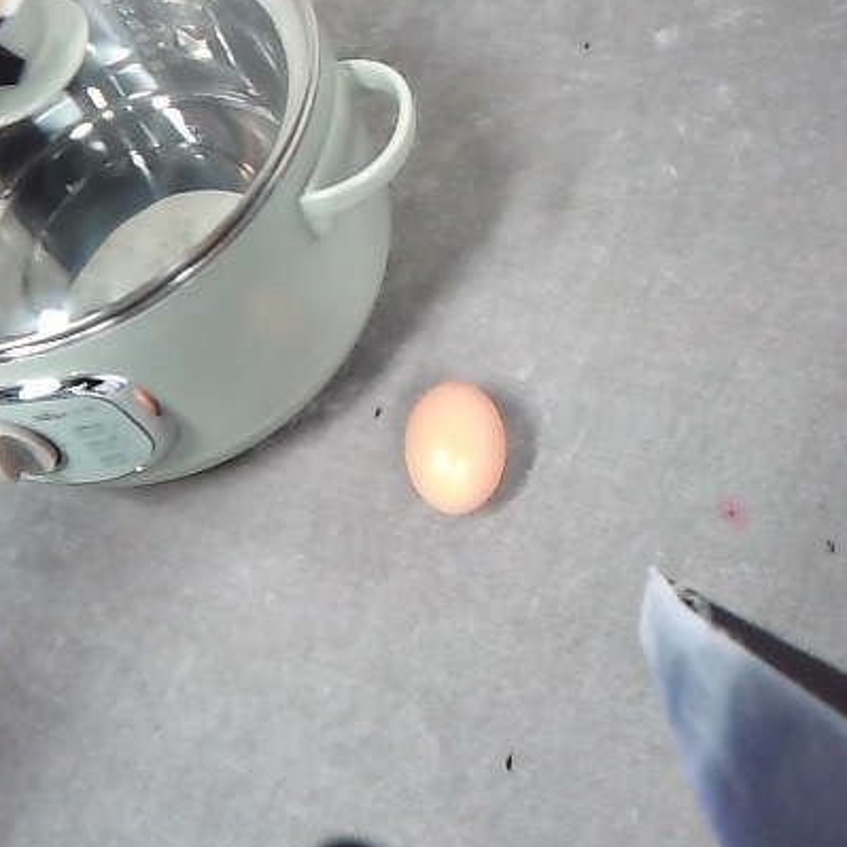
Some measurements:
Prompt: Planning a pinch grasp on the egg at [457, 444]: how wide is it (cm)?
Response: 4.3

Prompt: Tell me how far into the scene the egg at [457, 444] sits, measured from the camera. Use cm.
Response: 39.1

